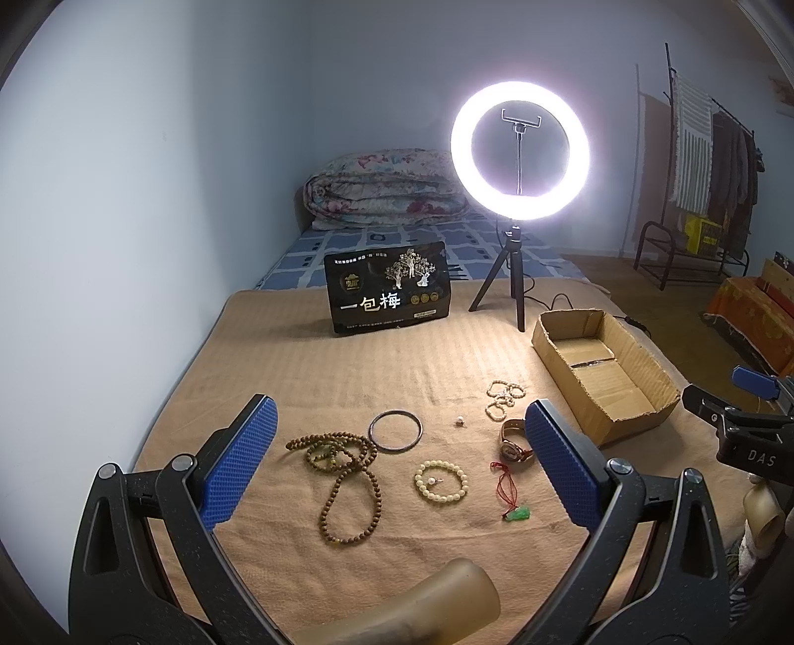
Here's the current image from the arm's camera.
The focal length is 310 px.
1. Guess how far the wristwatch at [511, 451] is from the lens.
approx. 13.0 inches
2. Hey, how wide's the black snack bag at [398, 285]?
approx. 6.0 inches
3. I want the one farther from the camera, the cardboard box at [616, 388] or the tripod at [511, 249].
the tripod
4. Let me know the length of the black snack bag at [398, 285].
approx. 9.3 inches
